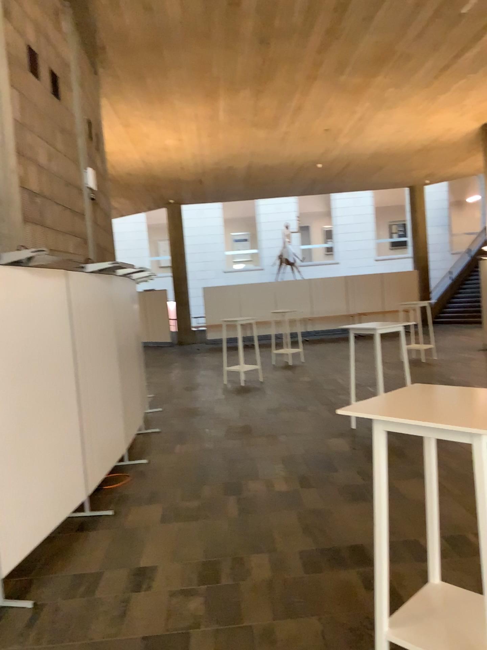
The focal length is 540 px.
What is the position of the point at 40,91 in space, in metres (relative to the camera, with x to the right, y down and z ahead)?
(-1.70, -1.91, 4.55)

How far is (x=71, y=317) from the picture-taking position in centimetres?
425

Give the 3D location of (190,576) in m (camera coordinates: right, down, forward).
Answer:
(-0.31, 1.52, 3.16)

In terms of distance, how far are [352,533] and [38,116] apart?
4.02 m

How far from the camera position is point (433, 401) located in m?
2.08

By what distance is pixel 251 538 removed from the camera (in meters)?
3.57

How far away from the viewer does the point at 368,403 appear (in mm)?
2041

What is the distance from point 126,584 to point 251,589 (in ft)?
2.41

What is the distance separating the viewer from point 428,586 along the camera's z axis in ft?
7.68

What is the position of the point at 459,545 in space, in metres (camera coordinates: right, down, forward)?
(1.29, 1.36, 3.21)

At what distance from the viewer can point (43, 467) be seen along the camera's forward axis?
3.57 m

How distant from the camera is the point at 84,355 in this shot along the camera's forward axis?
4.45 metres

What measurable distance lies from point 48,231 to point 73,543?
97.8 inches

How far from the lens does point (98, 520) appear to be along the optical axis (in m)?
4.04

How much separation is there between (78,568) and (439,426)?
8.42 feet

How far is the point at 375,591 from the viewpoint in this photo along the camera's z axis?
2029 mm

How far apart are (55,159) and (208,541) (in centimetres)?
352
